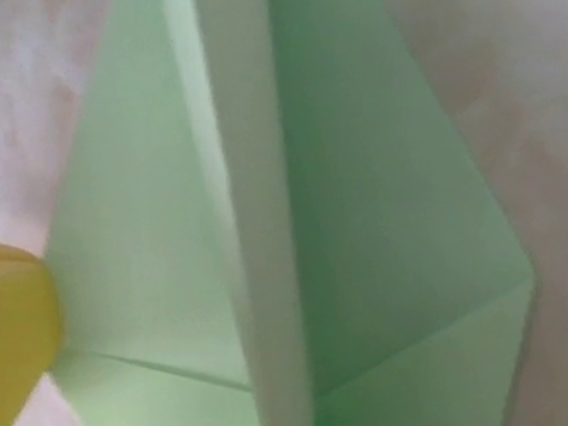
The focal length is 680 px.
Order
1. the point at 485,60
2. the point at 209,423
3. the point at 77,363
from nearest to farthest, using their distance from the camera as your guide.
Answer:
the point at 485,60 → the point at 209,423 → the point at 77,363

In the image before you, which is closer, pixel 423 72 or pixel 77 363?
pixel 423 72

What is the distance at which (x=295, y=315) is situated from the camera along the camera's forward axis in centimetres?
11.8

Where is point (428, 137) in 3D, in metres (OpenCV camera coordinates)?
(0.022, -0.012, 0.103)

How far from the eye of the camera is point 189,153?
13.8 centimetres

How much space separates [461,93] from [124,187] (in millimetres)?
80

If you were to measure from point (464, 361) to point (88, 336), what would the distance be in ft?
0.30

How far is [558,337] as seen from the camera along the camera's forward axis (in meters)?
0.09

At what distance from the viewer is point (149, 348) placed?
14.4 cm

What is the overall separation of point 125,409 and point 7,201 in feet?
0.26

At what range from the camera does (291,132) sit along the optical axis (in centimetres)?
12.1

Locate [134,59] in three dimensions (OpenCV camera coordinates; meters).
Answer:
(-0.031, -0.033, 0.150)

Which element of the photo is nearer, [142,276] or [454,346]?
[454,346]

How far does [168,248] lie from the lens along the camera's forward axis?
0.14 meters

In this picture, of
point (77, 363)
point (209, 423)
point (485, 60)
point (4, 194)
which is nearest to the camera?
point (485, 60)

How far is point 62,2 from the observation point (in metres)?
0.17

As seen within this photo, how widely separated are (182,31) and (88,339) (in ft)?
0.23

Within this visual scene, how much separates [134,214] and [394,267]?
0.211 feet

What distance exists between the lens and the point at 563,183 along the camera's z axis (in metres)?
0.09

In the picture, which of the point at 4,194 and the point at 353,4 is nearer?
the point at 353,4

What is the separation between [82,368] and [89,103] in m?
0.06

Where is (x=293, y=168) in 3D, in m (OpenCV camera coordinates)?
(0.002, -0.008, 0.121)

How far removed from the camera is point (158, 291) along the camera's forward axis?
0.467 feet
